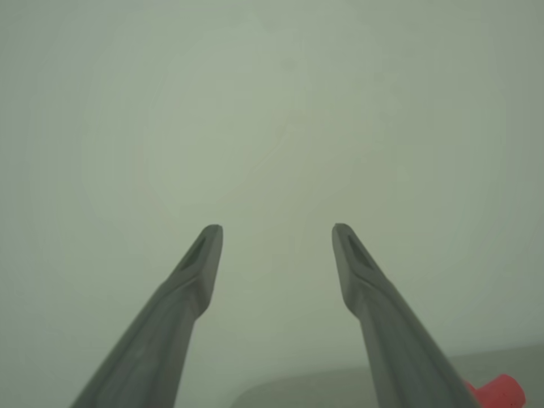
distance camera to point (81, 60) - 47.2 cm
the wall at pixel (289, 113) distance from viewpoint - 48.9 cm
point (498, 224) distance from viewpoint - 51.0 cm
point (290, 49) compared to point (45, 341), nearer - point (290, 49)
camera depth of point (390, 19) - 41.9 cm
